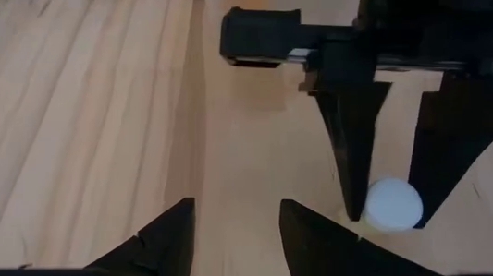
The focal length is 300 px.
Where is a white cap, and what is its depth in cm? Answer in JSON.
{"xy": [393, 211], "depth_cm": 14.6}
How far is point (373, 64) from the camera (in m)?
0.13
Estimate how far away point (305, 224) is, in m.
0.08
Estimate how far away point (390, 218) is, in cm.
14.5
